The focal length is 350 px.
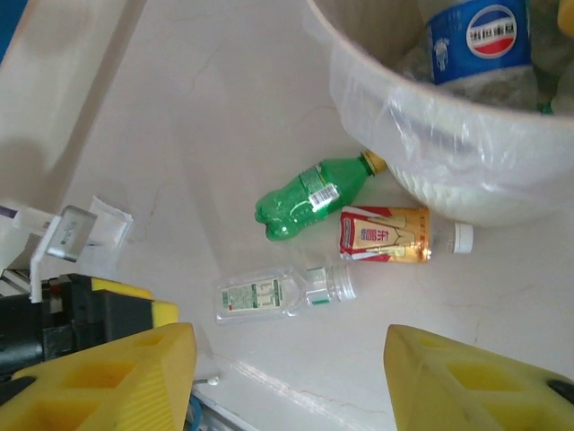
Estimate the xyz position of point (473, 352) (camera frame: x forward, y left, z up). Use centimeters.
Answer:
(7.5, -4.0, -2.9)

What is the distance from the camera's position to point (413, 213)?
35.6 centimetres

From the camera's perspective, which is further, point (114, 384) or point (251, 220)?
point (251, 220)

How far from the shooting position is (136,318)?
263 mm

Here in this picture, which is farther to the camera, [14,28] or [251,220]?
[14,28]

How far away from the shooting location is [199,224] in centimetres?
50.4

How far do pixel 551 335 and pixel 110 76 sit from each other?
74.7 centimetres

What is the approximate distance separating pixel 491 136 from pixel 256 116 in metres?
0.416

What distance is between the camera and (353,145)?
1.466 feet

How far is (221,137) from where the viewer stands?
0.521 m

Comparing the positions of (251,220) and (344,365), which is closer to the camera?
(344,365)

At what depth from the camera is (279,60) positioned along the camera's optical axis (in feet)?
1.684

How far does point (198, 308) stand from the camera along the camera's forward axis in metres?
0.478

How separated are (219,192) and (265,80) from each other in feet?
0.583

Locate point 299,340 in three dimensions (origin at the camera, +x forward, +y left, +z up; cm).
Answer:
(42.2, -1.7, -15.0)

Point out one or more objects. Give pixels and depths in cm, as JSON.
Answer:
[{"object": "blue-labelled bottle", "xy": [475, 36], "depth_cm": 19.6}]

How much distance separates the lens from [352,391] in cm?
39.0

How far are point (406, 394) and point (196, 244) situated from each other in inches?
17.58
